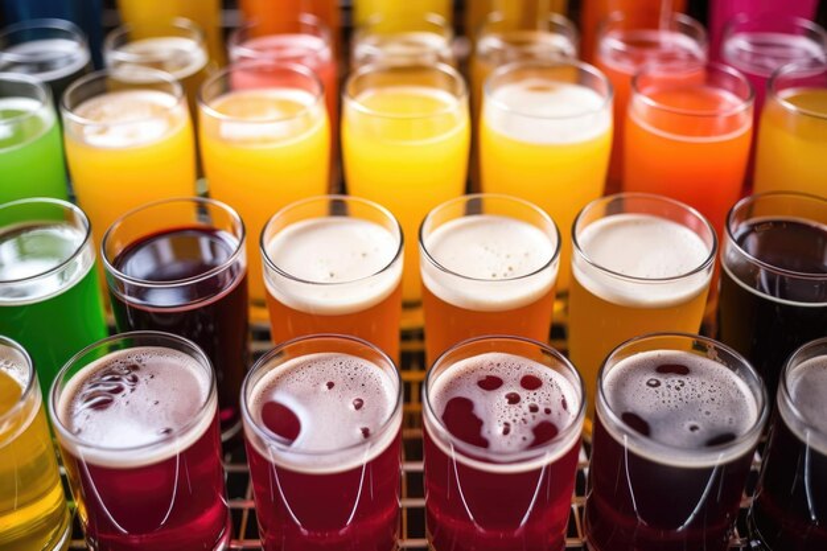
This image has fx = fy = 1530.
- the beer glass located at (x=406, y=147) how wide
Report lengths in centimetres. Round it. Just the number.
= 7
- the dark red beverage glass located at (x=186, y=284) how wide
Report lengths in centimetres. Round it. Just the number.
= 7
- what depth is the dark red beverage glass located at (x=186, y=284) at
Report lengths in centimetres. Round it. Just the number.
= 71
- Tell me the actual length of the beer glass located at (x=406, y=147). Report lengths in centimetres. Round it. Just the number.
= 14
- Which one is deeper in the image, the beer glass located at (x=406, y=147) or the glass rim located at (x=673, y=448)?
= beer glass
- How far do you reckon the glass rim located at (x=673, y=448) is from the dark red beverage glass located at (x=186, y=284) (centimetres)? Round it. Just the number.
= 24
